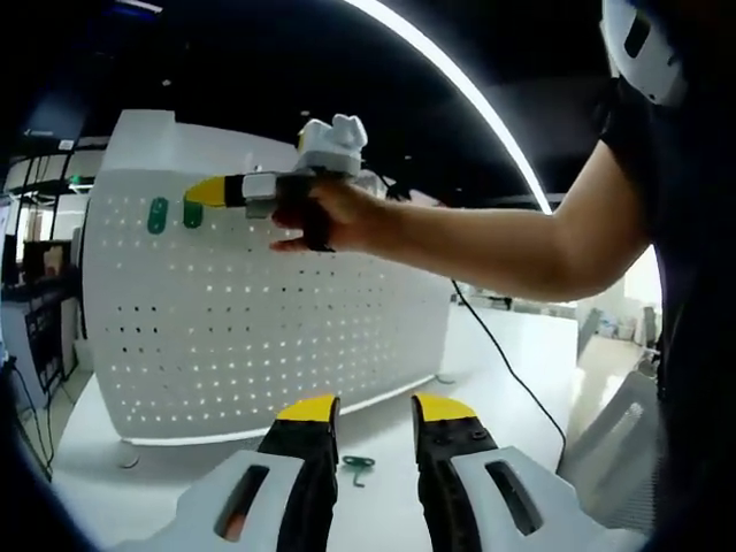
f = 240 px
Depth order question: does the white table at [506, 391] come after the white perforated mounting plate at [265, 311] going away from the camera? Return a boolean.
Answer:
true
Estimate depth: the loose green hook at [357, 465].
Answer:
around 26.3 cm
Is the gap between the camera and the surface at [300, 376] smaller than 16 cm? Return a boolean.
Answer:
false
Which is the far one, the surface at [232, 361] or the surface at [368, 260]?
Answer:
the surface at [368, 260]
Tell me how far into the scene the surface at [449, 137] sits, measured from the camera.
Answer:
around 262.2 cm
